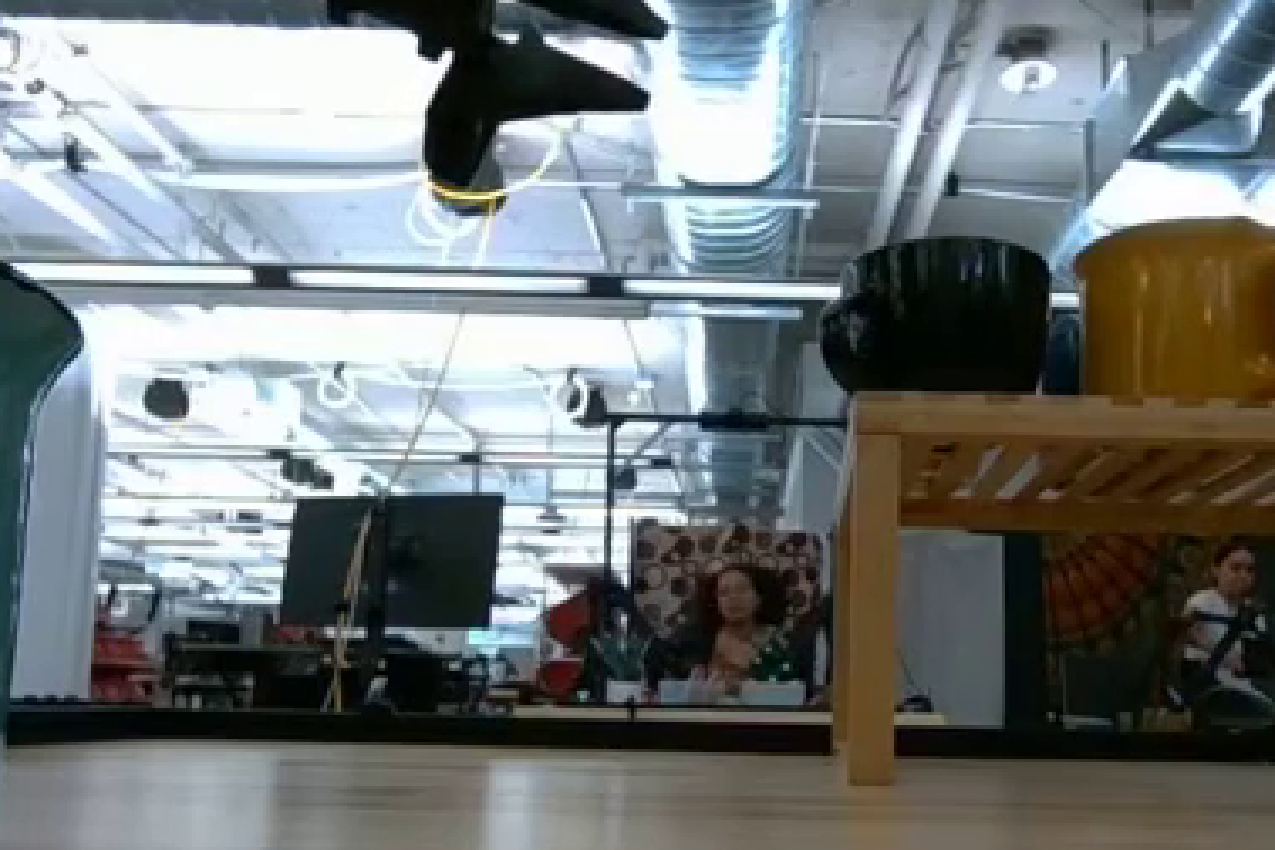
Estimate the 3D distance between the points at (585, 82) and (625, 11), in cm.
4.6
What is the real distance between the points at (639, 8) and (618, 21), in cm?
1.3
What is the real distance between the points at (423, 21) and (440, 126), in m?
0.053
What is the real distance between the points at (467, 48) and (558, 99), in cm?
4.6
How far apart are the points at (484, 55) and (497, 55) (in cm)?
0.9
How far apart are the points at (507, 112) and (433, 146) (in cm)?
4.8
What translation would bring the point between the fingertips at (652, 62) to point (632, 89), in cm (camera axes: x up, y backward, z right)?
-0.8, -1.1, -1.1
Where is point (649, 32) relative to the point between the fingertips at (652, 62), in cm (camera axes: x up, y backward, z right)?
0.4, 2.0, 0.1
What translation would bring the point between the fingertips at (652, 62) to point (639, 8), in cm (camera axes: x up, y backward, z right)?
1.4, 2.3, -0.4
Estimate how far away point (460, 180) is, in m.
0.569
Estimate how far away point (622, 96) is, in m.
0.541
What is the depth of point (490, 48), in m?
0.536
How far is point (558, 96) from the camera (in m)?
0.532
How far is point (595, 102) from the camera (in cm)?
54.1
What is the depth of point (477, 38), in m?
0.530
